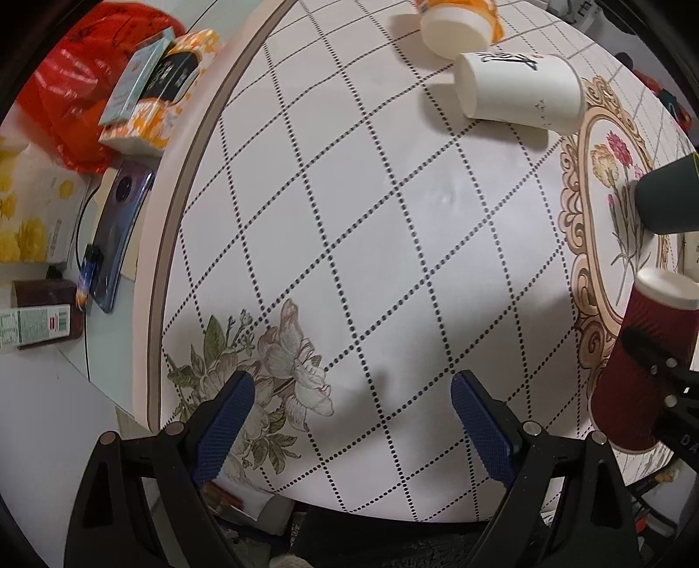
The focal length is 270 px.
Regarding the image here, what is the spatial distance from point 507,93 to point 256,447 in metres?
0.316

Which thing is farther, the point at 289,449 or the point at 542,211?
the point at 289,449

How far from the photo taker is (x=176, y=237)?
0.602 ft

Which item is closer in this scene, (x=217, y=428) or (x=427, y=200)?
(x=217, y=428)

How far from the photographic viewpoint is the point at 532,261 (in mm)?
158

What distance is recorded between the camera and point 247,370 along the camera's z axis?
0.181 meters

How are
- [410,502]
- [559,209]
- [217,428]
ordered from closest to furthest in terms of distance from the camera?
[217,428], [559,209], [410,502]

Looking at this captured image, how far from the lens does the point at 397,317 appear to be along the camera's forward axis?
0.554ft

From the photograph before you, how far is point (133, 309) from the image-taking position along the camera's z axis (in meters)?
0.189

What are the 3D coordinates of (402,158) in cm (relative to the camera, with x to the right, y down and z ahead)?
(3.5, -9.4, 16.4)

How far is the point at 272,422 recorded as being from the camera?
0.594ft

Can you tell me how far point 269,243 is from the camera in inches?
6.90

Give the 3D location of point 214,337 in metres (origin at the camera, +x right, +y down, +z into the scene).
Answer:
(-0.104, 0.031, 0.182)

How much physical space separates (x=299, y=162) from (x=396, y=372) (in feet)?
0.523

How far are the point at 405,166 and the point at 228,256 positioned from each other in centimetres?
14.0

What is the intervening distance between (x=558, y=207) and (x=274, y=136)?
0.739 feet

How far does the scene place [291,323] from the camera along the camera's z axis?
176mm

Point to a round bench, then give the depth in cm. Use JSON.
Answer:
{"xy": [393, 227], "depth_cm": 16.7}
